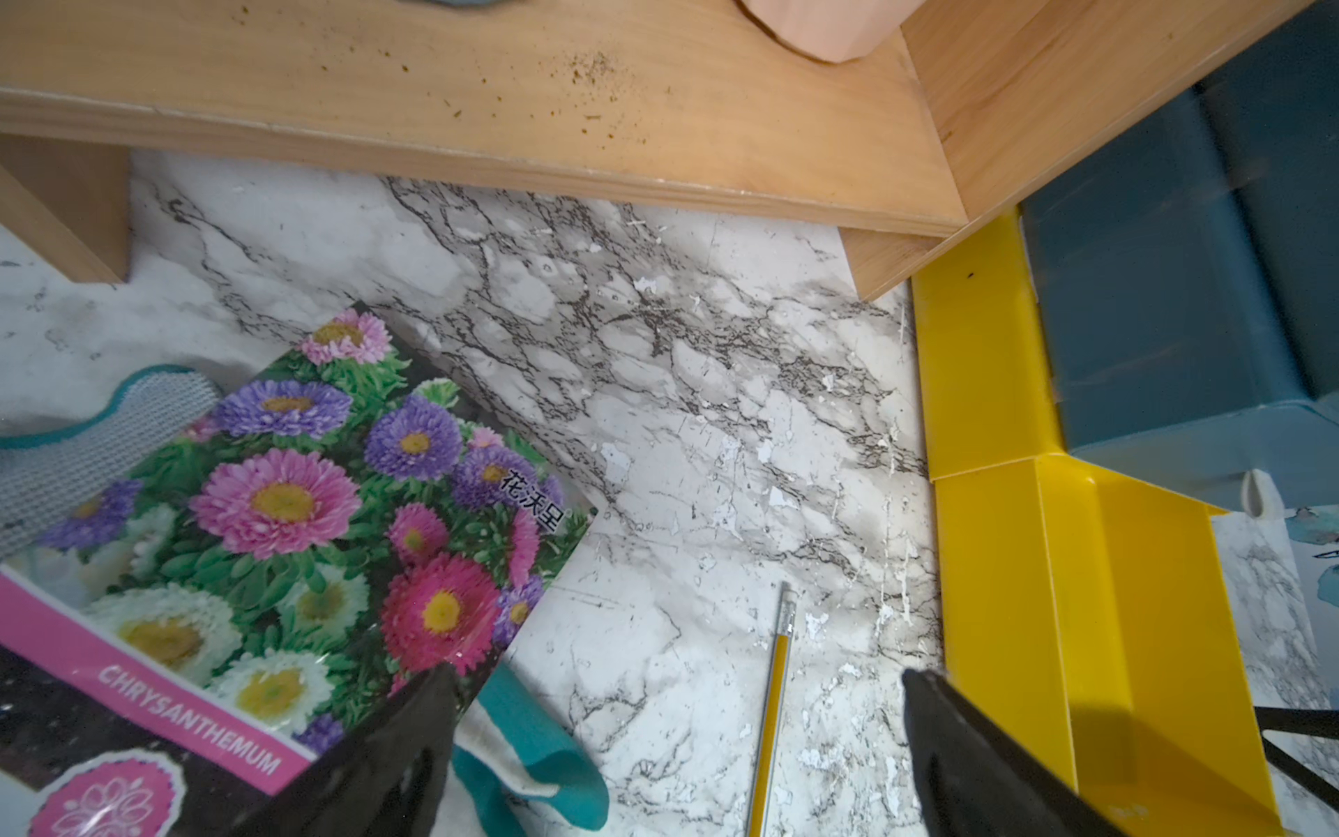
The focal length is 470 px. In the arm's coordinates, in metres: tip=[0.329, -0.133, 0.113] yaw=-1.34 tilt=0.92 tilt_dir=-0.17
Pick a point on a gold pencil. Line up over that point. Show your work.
Gold pencil: pixel (788, 591)
Where the gripper would land: (558, 656)
Gap right in the image ≈ 0.109 m
Gap up in the image ≈ 0.024 m
Image right, in the arm's axes = (cos(yaw), sin(yaw)) = (cos(-1.34), sin(-1.34)) = (0.229, -0.973)
Image up, in the arm's axes = (-sin(yaw), cos(yaw)) = (0.973, 0.229)
Move = gap right × image right + gap up × image up = 0.109 × (0.229, -0.973) + 0.024 × (0.973, 0.229) = (0.048, -0.101) m
Goal = tip + move = (0.329, -0.133) + (0.048, -0.101) = (0.377, -0.234) m
Length of the move = √(0.048² + (-0.101)²) = 0.112 m
Lined up already (within 0.02 m)? 0.112 ≥ 0.02, so no
